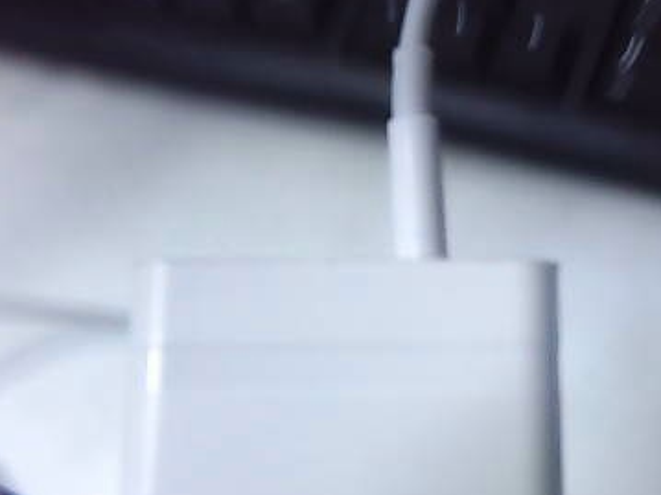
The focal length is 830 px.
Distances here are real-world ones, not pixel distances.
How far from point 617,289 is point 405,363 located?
0.133 m

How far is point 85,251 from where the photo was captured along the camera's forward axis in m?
0.252

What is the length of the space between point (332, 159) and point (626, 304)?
0.091 metres

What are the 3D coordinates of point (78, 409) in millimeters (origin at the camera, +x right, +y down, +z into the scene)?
(-67, 43, 235)

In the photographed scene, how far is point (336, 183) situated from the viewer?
236 millimetres

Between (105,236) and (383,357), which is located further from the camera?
(105,236)

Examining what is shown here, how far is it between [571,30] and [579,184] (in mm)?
39

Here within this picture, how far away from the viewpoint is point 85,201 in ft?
0.845

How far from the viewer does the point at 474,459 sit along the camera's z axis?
82mm

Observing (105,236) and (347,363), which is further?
(105,236)

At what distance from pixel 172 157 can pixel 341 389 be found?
0.180m

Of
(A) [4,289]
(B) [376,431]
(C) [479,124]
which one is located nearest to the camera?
(B) [376,431]

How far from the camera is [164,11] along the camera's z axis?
0.792 ft

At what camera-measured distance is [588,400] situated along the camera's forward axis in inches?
7.68

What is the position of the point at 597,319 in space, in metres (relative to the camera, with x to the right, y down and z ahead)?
(0.066, 0.018, 0.201)

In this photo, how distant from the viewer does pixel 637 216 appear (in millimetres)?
206

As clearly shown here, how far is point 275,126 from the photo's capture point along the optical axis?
24.8 centimetres
